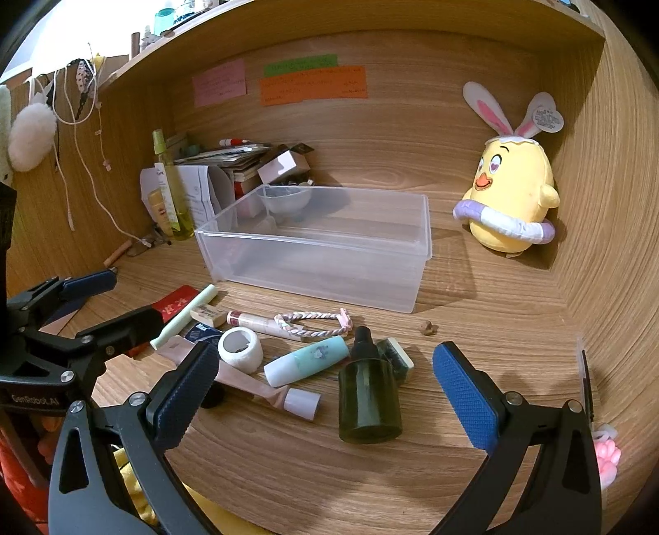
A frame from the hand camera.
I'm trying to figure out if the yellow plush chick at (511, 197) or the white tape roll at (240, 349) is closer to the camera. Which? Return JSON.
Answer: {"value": "white tape roll"}
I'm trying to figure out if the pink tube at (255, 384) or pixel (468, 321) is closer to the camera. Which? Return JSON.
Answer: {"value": "pink tube at (255, 384)"}
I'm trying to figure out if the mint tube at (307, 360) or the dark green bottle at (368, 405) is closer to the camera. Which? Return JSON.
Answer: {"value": "dark green bottle"}
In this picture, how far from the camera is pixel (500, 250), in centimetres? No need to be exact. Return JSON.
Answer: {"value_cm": 30}
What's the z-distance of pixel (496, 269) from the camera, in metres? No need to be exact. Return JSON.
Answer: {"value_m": 0.30}
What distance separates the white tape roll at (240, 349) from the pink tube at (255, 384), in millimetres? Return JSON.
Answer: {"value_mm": 50}
